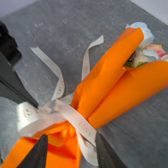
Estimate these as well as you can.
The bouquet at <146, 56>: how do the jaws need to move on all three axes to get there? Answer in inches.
7.5 to the right, then 1.4 up, then 7.3 forward

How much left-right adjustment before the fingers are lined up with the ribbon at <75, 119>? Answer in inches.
0.4 to the right

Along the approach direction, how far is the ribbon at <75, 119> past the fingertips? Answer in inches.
3.4

